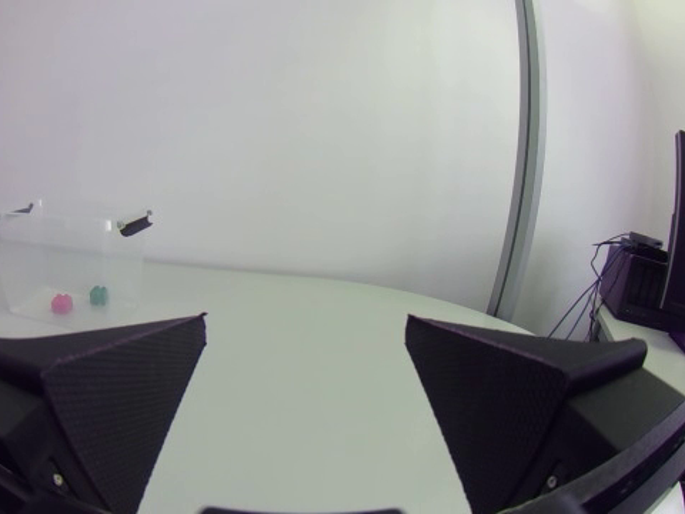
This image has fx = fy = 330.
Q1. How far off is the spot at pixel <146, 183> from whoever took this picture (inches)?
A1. 27 inches

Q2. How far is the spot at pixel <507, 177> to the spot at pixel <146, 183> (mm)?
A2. 1011 millimetres

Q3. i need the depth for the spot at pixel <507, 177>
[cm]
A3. 88 centimetres

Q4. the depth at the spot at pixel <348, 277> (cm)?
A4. 86 centimetres

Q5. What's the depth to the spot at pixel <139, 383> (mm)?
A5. 59 millimetres

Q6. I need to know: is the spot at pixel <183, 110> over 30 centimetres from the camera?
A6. yes

